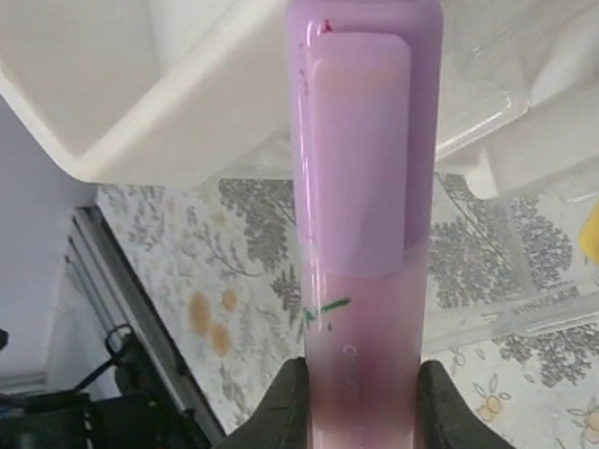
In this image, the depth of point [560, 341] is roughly 0.316 m.
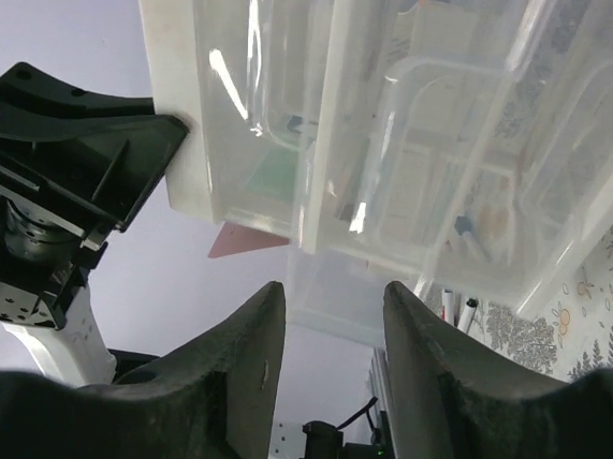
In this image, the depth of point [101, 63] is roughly 0.807 m.
